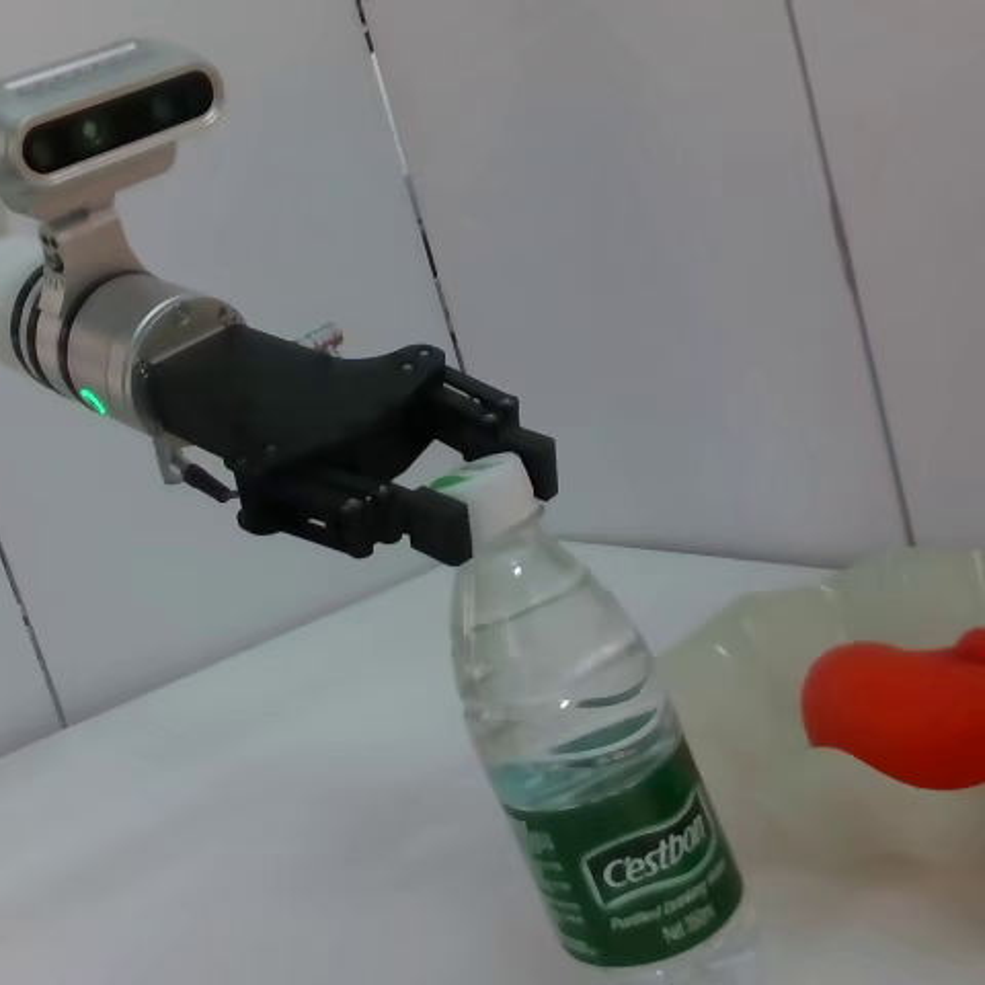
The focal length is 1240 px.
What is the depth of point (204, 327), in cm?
43.4
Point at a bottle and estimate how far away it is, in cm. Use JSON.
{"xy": [571, 723], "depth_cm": 38.3}
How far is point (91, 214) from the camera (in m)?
0.43
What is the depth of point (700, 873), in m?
0.39
